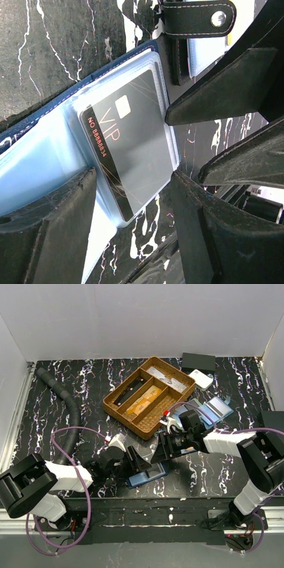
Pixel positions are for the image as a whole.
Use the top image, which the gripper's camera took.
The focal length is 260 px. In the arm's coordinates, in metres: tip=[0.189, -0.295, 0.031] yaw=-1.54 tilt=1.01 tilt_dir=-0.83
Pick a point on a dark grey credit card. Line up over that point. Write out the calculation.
Dark grey credit card: pixel (132, 142)
Going straight down, the gripper lands at: (123, 172)
Gap right in the picture: about 0.008 m
Gap up in the picture: about 0.017 m
Picture right, in the arm's axes = (cos(yaw), sin(yaw)) = (cos(-1.54), sin(-1.54)) = (0.031, -1.000)
Picture up, in the arm's axes = (-sin(yaw), cos(yaw)) = (1.000, 0.031)
Move = gap right * picture right + gap up * picture up = 0.008 * (0.031, -1.000) + 0.017 * (1.000, 0.031) = (0.017, -0.007) m
Target = tip + move = (0.189, -0.295) + (0.017, -0.007) = (0.206, -0.302) m
Distance to move = sqrt(0.017^2 + (-0.007)^2) = 0.018 m
Lined up before the move (within 0.02 m)? 0.018 < 0.02, so yes
